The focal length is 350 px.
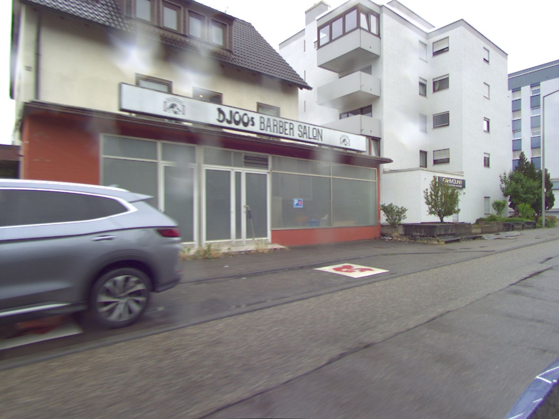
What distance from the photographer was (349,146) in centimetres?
1299

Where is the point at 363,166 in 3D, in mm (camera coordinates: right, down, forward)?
(3490, -1734, 14454)

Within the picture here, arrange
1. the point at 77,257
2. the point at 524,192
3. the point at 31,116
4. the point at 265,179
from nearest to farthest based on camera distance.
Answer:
the point at 77,257 < the point at 31,116 < the point at 265,179 < the point at 524,192

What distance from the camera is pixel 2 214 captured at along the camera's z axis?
134 inches

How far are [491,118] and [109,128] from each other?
2998 centimetres

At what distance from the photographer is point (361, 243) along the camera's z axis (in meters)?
12.6

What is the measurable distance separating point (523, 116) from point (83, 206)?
60008 millimetres

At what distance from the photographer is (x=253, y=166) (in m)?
10.9

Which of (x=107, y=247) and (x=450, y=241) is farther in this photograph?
(x=450, y=241)

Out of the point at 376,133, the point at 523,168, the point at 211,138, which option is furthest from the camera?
the point at 523,168

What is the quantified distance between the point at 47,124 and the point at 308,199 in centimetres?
803

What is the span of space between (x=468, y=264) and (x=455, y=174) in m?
17.6

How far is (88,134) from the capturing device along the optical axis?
25.9ft

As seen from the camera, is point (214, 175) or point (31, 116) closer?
point (31, 116)

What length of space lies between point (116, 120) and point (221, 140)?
307 cm

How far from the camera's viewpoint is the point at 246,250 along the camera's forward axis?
975cm

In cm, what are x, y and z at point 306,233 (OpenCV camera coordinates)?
(94, 82, 1233)

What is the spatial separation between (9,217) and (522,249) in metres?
14.1

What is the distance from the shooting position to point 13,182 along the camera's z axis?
360cm

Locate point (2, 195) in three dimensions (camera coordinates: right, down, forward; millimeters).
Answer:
(-2766, -136, 3383)

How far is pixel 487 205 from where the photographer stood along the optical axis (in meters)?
28.0

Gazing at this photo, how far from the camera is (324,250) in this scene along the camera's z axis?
34.8 ft

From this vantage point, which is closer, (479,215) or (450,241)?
(450,241)
